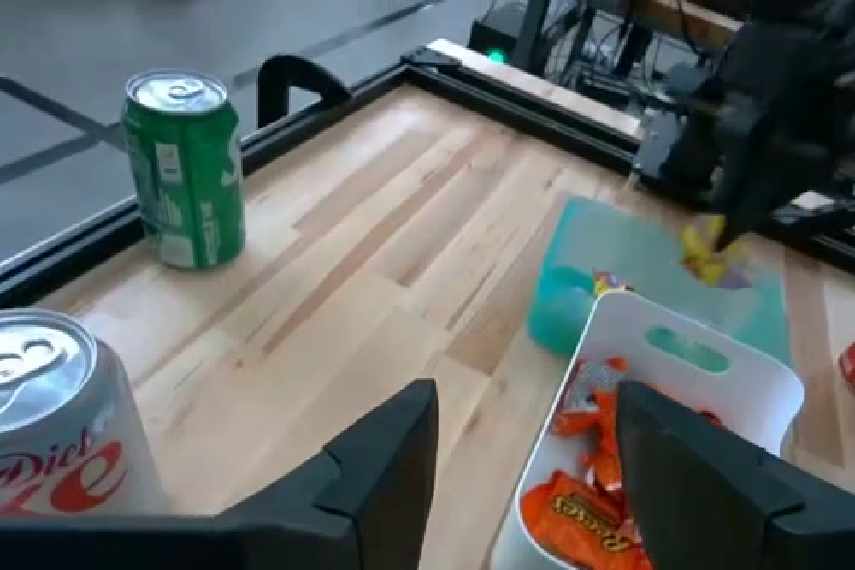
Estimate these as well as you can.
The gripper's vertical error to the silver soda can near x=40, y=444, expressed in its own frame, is 45 mm down.
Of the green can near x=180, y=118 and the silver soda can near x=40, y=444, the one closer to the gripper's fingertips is the silver soda can.
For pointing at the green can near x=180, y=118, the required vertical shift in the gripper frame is up.
